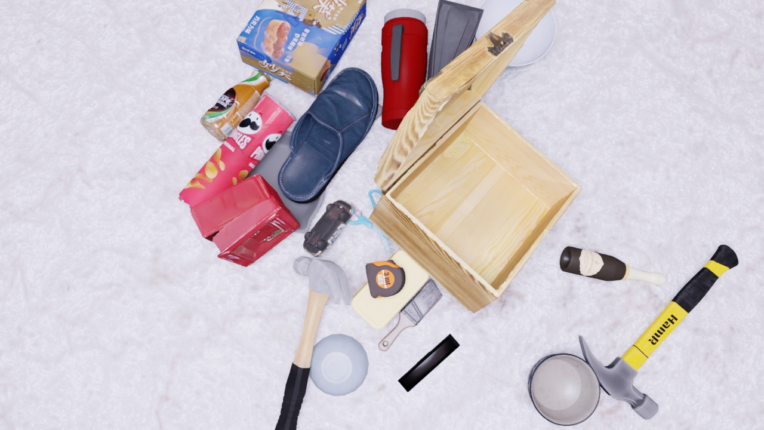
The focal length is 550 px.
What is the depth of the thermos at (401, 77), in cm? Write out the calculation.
Edges: (398, 9), (397, 127)
Actual size across the line of sight ≈ 21.0 cm
Size in pixels = √((398 − 397)² + (127 − 9)²) = 118 px
Depth = focal length × actual size / size in pixels = 550 × 21.0 / 118 = 97.9 cm
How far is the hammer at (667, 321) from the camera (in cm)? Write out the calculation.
Edges: (585, 360), (738, 261)
Actual size across the line of sight ≈ 31.1 cm
Size in pixels = √((738 − 585)² + (360 − 261)²) = 182 px
Depth = focal length × actual size / size in pixels = 550 × 31.1 / 182 = 94.0 cm
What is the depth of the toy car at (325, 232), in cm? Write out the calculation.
Edges: (347, 202), (308, 252)
Actual size across the line of sight ≈ 11.3 cm
Size in pixels = √((347 − 308)² + (252 − 202)²) = 63 px
Depth = focal length × actual size / size in pixels = 550 × 11.3 / 63 = 98.7 cm
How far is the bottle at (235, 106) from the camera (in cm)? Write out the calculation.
Edges: (263, 73), (209, 133)
Actual size across the line of sight ≈ 14.5 cm
Size in pixels = √((263 − 209)² + (133 − 73)²) = 81 px
Depth = focal length × actual size / size in pixels = 550 × 14.5 / 81 = 98.5 cm
